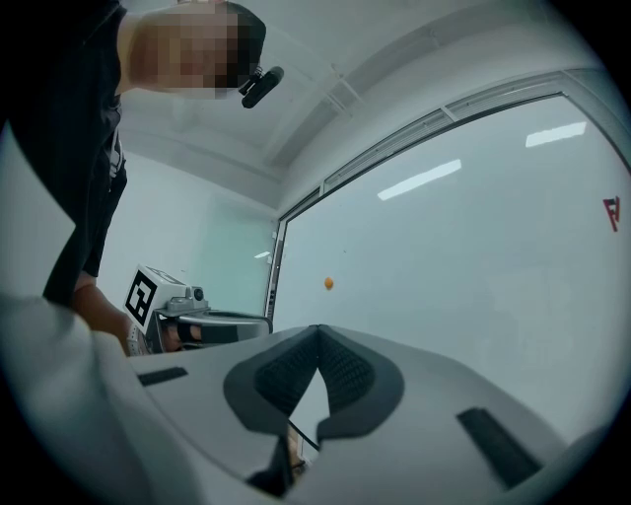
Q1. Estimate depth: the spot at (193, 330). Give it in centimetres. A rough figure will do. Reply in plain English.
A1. Seen from the camera, the spot at (193, 330) lies at a depth of 13 cm.

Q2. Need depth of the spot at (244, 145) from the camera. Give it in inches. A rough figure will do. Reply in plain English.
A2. The spot at (244, 145) appears at a camera distance of 79 in.

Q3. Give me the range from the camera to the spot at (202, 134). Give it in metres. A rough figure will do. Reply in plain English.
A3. The spot at (202, 134) has a depth from the camera of 1.57 m.

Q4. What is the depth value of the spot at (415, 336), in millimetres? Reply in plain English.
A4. The range from the camera to the spot at (415, 336) is 222 mm.

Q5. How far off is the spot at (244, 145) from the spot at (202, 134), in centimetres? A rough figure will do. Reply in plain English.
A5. The segment joining the spot at (202, 134) and the spot at (244, 145) has a length of 69 cm.

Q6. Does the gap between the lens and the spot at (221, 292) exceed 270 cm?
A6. no

